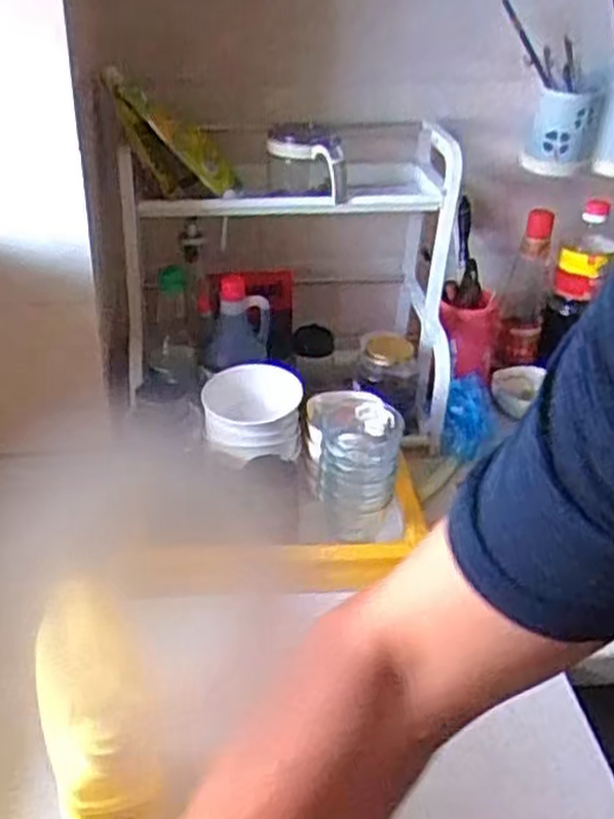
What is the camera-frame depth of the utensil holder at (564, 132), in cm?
103.5
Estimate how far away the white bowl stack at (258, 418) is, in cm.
91.7
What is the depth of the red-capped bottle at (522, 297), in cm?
114.4
